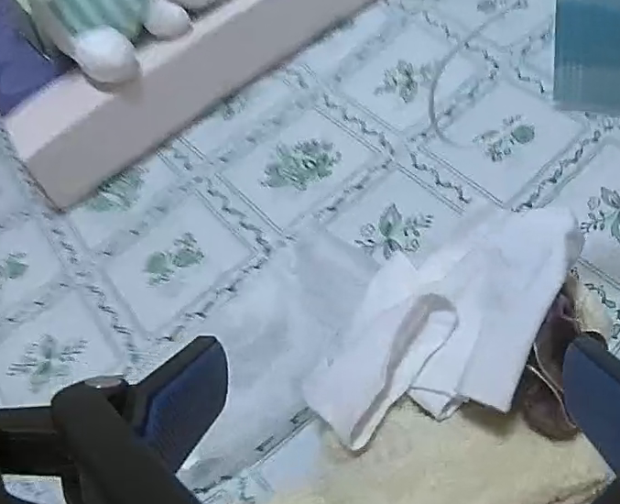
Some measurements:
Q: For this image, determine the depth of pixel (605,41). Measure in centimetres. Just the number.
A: 22.1
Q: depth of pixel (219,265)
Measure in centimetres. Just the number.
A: 40.4
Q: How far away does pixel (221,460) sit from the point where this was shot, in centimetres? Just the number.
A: 33.3
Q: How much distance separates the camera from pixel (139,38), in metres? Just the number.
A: 0.458
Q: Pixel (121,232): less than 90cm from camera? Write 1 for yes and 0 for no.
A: 1
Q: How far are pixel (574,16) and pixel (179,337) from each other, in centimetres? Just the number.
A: 26.9
